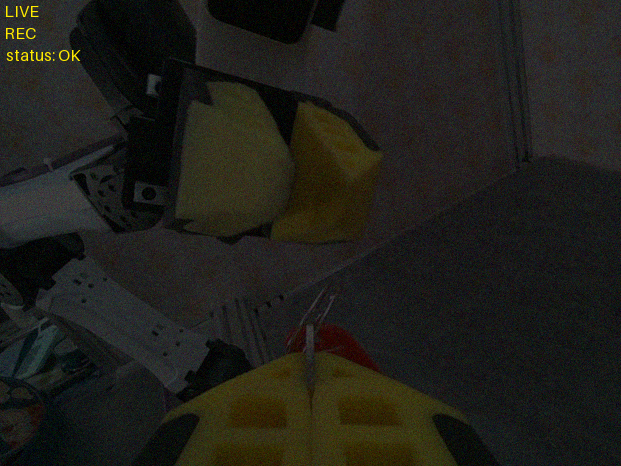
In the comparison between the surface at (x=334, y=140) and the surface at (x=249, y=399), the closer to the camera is the surface at (x=249, y=399).
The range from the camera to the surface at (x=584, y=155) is 29.7in.
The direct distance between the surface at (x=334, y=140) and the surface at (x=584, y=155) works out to 32.7in.
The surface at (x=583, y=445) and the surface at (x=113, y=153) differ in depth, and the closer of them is the surface at (x=113, y=153).
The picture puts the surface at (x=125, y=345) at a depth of 17.3in.
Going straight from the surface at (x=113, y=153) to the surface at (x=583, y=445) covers 20.3in.
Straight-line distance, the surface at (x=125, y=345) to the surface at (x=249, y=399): 17.1in.
